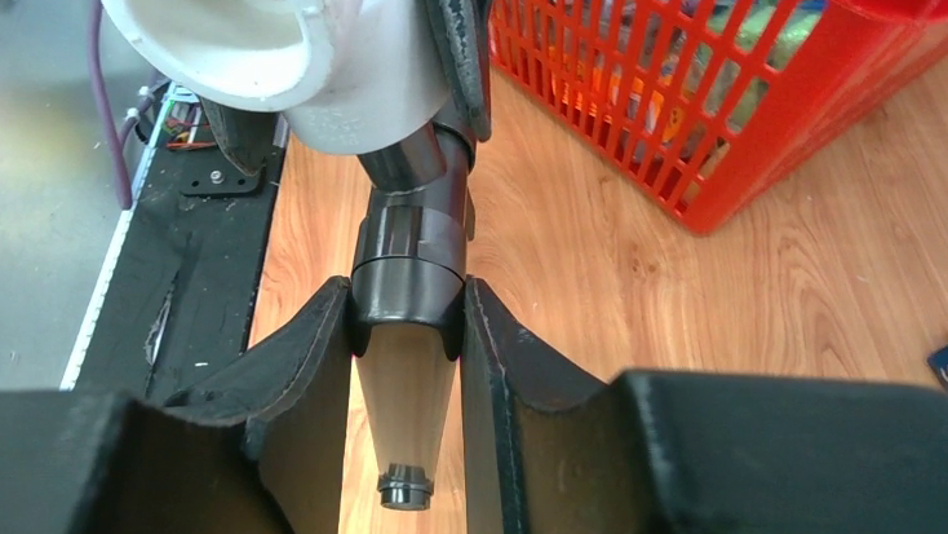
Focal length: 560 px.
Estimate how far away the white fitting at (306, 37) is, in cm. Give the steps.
Physical span ≈ 4.9 cm
Opposite edges: (127, 37), (430, 37)
Apparent span = 430 - 127 = 303 px
Depth = focal length · physical span / apparent span = 560 · 4.9 / 303 = 9.1 cm
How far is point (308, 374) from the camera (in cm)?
8.9
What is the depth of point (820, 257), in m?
0.365
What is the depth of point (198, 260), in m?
0.422
